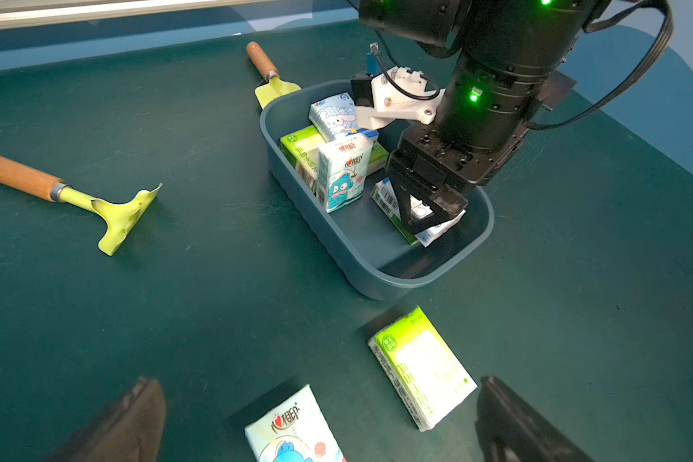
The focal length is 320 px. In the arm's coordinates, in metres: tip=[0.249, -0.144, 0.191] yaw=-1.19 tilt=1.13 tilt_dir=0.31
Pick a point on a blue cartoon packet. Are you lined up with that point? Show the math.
Blue cartoon packet: pixel (343, 157)
Where the gripper would land if lowered straight down: (288, 424)
Offset right in the image ≈ 0.036 m
Offset up in the image ≈ 0.193 m
Image right, in the arm's axes = (cos(yaw), sin(yaw)) = (cos(-1.19), sin(-1.19)) = (0.372, -0.928)
Image up, in the arm's axes = (-sin(yaw), cos(yaw)) = (0.928, 0.372)
Move = offset right · image right + offset up · image up = 0.036 · (0.372, -0.928) + 0.193 · (0.928, 0.372) = (0.192, 0.038) m
New position = tip + move = (0.249, -0.144) + (0.192, 0.038) = (0.441, -0.106) m
Length of the move = √(0.192² + 0.038²) = 0.196 m
Lined up (within 0.02 m)? 0.196 ≥ 0.02, so no
